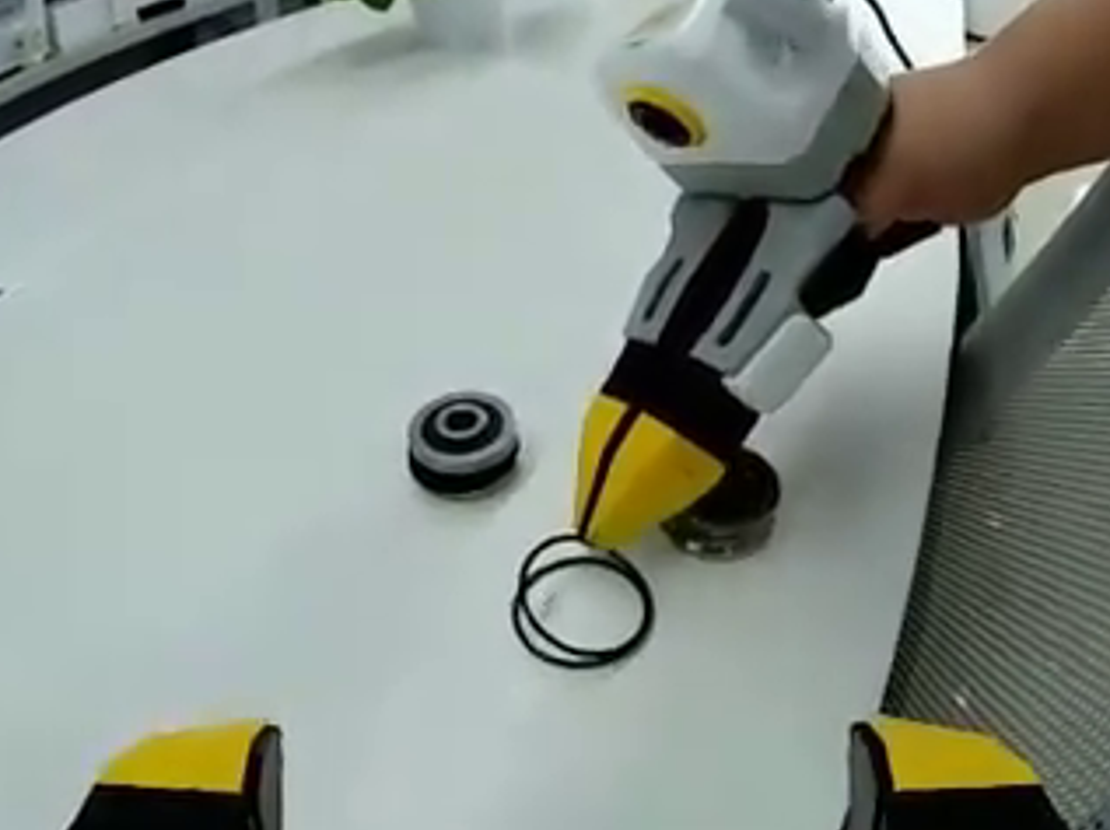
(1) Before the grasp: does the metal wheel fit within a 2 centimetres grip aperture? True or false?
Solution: False.
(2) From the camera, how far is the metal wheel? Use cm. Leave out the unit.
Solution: 27
